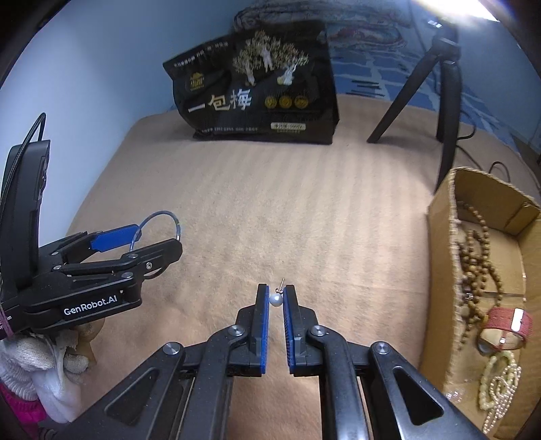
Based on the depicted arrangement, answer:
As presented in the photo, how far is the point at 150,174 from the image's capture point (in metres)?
0.30

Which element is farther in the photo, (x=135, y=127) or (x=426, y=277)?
(x=135, y=127)

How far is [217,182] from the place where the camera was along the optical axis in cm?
24.8

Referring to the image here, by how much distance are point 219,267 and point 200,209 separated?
0.08 meters

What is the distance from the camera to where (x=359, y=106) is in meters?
0.28

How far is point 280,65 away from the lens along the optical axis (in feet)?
0.60

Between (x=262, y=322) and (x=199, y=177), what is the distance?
23.2cm

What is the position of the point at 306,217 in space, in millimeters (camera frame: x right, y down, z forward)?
(33, -17, 198)

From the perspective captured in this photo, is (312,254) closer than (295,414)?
No

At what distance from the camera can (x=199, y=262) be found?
0.20m

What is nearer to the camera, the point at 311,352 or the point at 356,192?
the point at 311,352

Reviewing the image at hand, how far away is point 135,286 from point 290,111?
24.4 centimetres

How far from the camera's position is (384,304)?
5.63 inches

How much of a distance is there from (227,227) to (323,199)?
0.10 metres

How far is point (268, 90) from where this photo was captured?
214 mm

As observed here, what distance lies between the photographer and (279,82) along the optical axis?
0.20 m

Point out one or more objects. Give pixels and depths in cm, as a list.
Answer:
- cardboard box [440, 271]: 11.7 cm
- small white pearl earring [276, 300]: 11.9 cm

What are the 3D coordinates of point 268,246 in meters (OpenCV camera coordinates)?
(-0.003, 0.011, 0.191)
